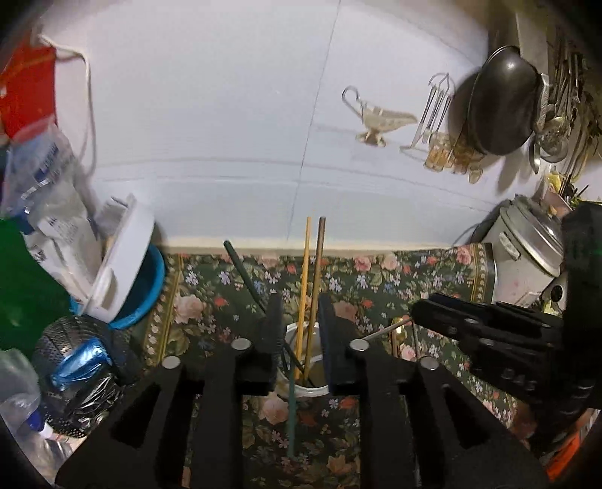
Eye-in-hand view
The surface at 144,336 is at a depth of 10.8 inches.
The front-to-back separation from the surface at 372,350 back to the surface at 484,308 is 2.5 inches.
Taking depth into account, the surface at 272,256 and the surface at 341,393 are 14.6 inches apart.
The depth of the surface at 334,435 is 9.2 inches.
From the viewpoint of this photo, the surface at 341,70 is 9.3 inches away.
